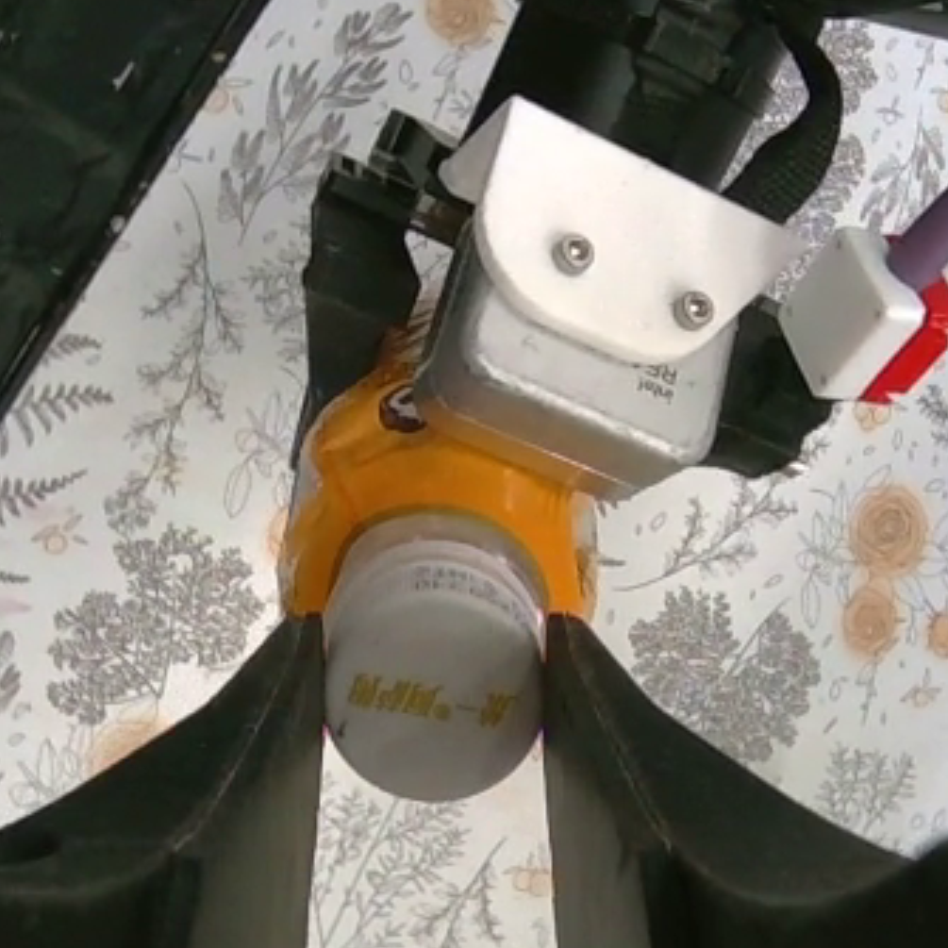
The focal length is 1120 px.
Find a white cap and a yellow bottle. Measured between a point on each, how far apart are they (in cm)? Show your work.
White cap: pixel (431, 621), depth: about 14.0 cm
Yellow bottle: pixel (431, 556), depth: about 14.7 cm
Difference in the image plane: about 0.8 cm
Depth difference = 14.7 - 14.0 = 0.7 cm
Total distance = sqrt(difference in the image plane^2 + depth difference^2) = sqrt(0.8^2 + 0.7^2) = 1.1 cm
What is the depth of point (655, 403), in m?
0.160
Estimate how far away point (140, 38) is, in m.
0.409
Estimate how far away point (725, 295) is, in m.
0.164
